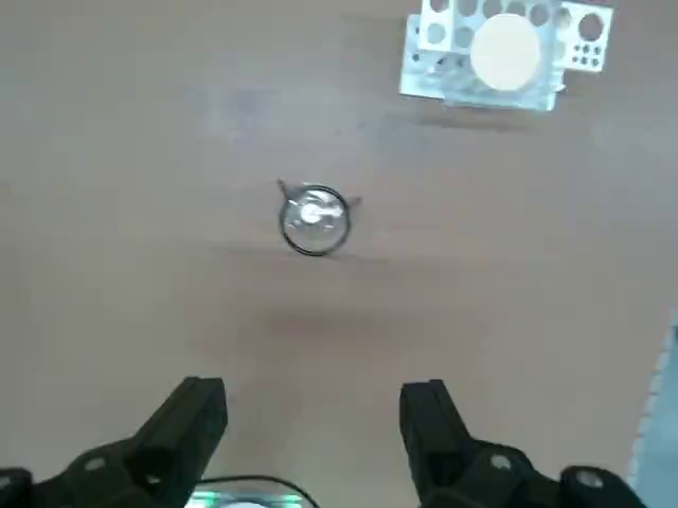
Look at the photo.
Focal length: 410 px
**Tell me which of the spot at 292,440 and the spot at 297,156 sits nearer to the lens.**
spot at 297,156

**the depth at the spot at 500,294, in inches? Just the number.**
24.9

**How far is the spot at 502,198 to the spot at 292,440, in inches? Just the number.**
19.8

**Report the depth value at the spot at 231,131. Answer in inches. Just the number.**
22.0

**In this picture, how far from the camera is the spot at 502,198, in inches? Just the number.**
23.7

